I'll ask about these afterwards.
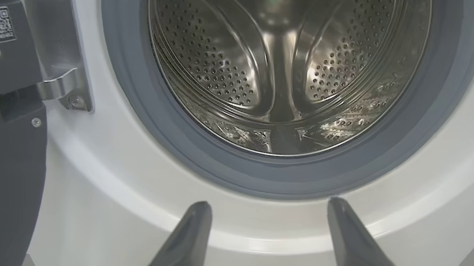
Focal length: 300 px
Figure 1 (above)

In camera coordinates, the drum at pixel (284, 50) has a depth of 61.9 centimetres.
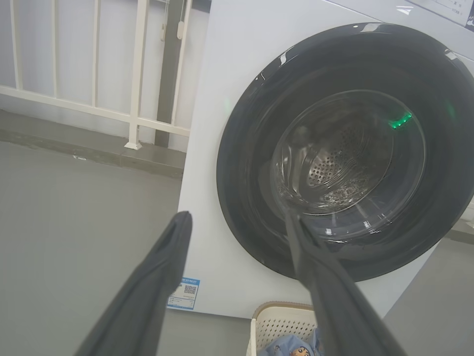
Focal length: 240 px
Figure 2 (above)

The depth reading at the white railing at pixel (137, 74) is 120.1 centimetres.
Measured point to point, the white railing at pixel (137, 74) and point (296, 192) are 105.7 centimetres apart.
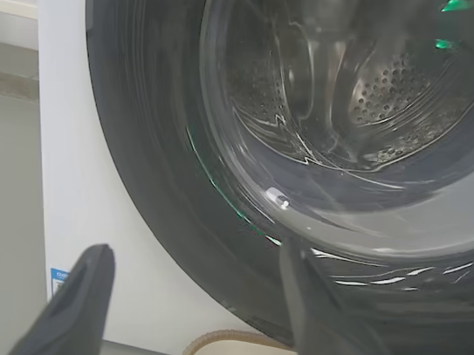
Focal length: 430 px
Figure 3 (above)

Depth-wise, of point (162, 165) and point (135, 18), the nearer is point (135, 18).
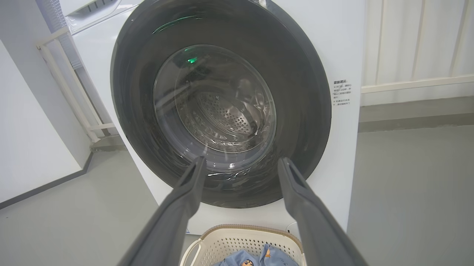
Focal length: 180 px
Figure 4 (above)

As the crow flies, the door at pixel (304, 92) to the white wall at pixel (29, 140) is 184.7 centimetres.
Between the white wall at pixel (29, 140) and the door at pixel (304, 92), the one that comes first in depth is the door.
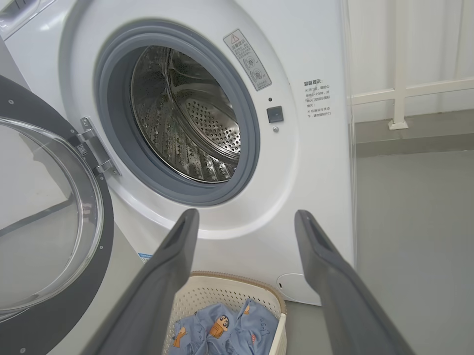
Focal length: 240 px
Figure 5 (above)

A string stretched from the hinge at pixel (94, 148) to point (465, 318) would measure 85.1 centimetres.
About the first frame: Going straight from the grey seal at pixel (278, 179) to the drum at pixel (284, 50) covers 34.6 centimetres.
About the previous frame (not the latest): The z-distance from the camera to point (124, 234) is 78.2 centimetres.
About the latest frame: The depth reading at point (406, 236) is 66.2 centimetres.
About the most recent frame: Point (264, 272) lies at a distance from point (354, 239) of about 21.6 centimetres.
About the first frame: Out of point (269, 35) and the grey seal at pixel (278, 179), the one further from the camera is point (269, 35).
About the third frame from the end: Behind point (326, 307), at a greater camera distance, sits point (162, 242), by 38.1 centimetres.
